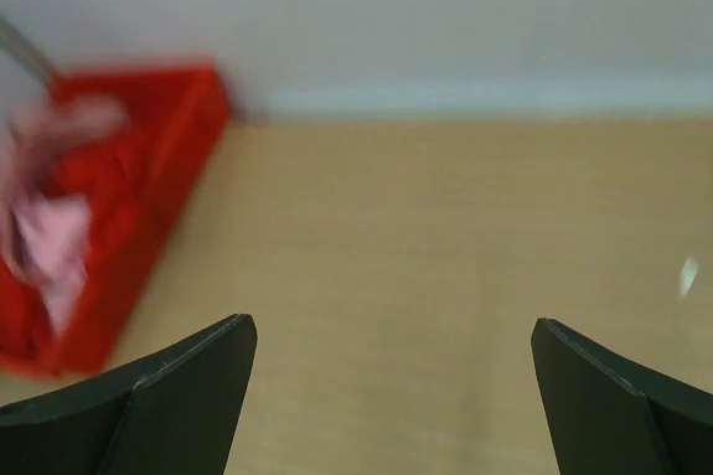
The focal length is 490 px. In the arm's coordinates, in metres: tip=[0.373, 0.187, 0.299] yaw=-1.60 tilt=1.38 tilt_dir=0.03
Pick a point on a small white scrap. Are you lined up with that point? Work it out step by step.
Small white scrap: pixel (688, 273)
Spot straight below the gripper: (492, 461)
Gap right in the picture ~ 0.182 m
Gap up in the picture ~ 0.147 m
Picture right, in the arm's axes = (cos(yaw), sin(yaw)) = (cos(-1.60), sin(-1.60)) = (-0.029, -1.000)
Picture up, in the arm's axes = (-sin(yaw), cos(yaw)) = (1.000, -0.029)
Move = gap right * picture right + gap up * picture up = 0.182 * (-0.029, -1.000) + 0.147 * (1.000, -0.029) = (0.142, -0.186) m
New position = tip + move = (0.373, 0.187) + (0.142, -0.186) = (0.515, 0.001) m
Distance to move = sqrt(0.142**2 + (-0.186)**2) = 0.234 m
Lined up (within 0.02 m)? 0.234 >= 0.02, so no
